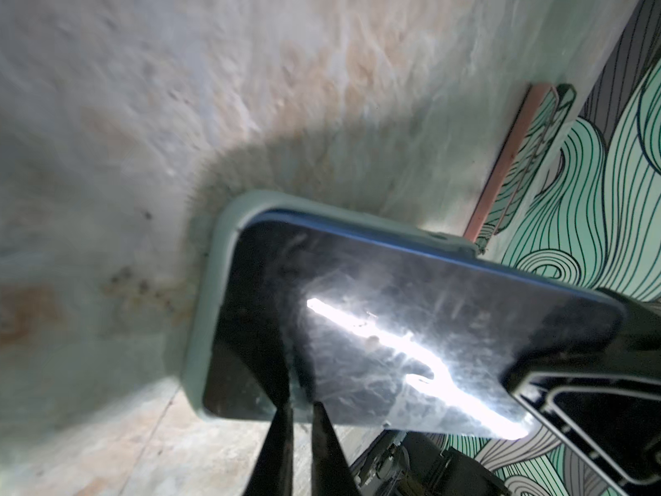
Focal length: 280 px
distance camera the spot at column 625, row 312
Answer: 121 millimeters
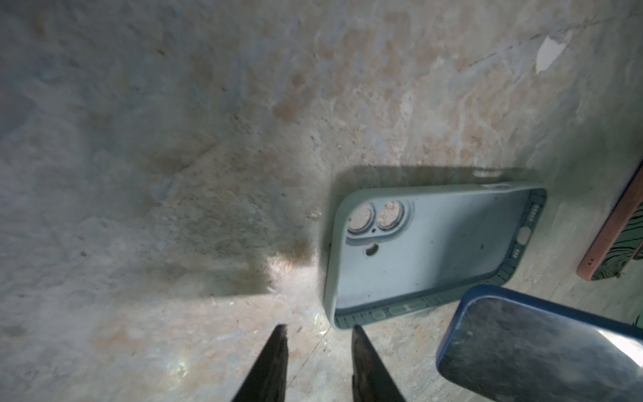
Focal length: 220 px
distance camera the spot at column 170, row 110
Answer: 70 millimeters
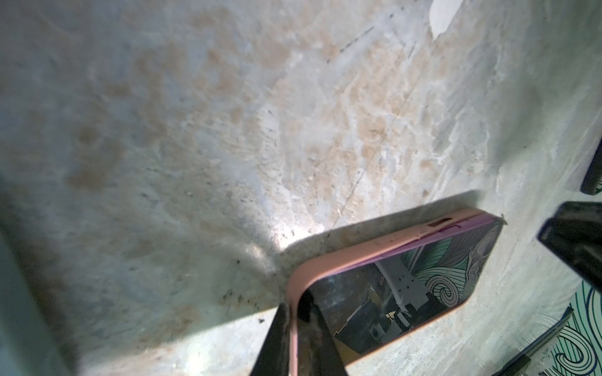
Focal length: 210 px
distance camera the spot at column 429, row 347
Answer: 195 millimeters
